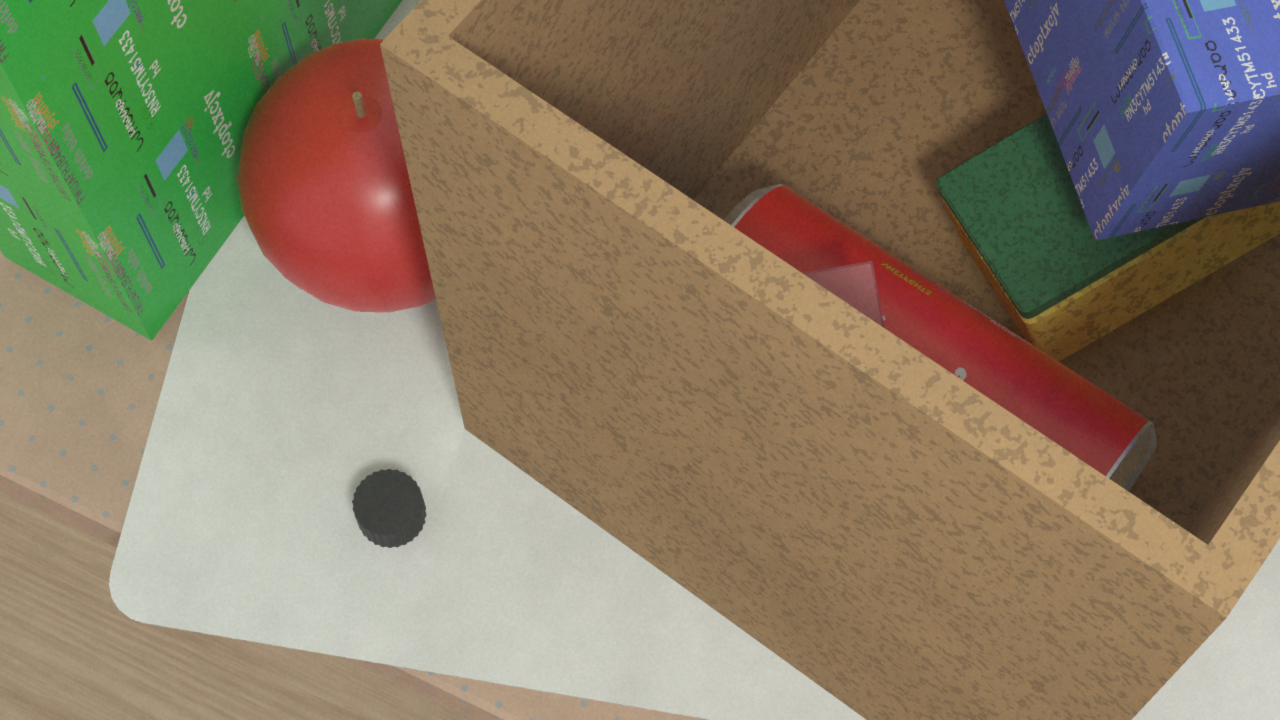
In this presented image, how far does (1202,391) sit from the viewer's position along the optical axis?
24.94 inches

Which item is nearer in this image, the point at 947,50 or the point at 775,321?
the point at 775,321

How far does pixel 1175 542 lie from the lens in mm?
388

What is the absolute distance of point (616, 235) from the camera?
0.428 m

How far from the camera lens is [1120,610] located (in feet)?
1.353

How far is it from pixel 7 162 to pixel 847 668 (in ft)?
0.860

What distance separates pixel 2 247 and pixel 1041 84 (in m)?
0.315

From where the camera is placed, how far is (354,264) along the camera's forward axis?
59.4 centimetres

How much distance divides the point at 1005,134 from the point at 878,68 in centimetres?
4.6

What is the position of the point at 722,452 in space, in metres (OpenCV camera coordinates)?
(0.019, 0.022, 0.493)

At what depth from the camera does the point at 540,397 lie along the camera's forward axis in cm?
55.5

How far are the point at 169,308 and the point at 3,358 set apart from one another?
0.053m

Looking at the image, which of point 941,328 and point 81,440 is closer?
point 941,328

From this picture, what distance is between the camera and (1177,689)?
1.973 feet

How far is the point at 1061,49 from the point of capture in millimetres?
565

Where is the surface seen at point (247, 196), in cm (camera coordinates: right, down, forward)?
(-11.3, -4.7, 60.4)

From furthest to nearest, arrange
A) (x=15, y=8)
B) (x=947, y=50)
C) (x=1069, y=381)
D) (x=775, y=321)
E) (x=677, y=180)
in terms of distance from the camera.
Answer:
(x=947, y=50) → (x=677, y=180) → (x=1069, y=381) → (x=15, y=8) → (x=775, y=321)
